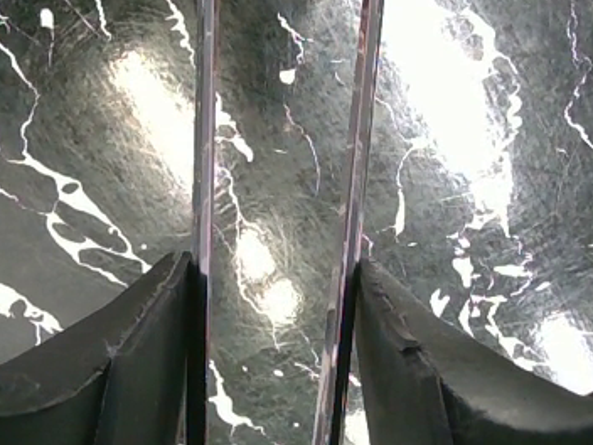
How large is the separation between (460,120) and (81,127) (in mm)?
146

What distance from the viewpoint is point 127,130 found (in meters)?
0.251

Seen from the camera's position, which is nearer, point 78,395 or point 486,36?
point 78,395

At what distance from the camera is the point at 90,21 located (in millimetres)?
234

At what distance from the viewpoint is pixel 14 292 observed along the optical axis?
277 millimetres

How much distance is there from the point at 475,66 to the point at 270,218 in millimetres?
99

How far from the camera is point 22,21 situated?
0.233 metres

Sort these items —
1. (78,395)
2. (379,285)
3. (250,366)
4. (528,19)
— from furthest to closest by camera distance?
(250,366) → (528,19) → (379,285) → (78,395)

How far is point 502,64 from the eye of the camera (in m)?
0.246

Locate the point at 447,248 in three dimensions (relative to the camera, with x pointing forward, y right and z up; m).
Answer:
(0.276, 0.063, -0.011)

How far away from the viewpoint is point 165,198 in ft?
0.862

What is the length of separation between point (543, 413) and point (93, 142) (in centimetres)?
21.9

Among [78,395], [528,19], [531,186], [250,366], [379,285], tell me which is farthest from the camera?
[250,366]

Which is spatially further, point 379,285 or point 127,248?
point 127,248

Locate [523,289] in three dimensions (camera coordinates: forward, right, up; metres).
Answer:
(0.285, 0.097, -0.028)

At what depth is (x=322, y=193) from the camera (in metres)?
0.264

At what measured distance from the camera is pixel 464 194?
0.875 ft

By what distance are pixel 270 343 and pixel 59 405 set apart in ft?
0.754

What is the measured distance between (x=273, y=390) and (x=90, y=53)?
0.166 m

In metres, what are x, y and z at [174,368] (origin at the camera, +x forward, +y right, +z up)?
(0.125, -0.023, -0.027)

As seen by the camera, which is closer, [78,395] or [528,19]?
[78,395]

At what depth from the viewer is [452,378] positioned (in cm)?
8.2

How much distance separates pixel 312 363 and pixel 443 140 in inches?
4.49
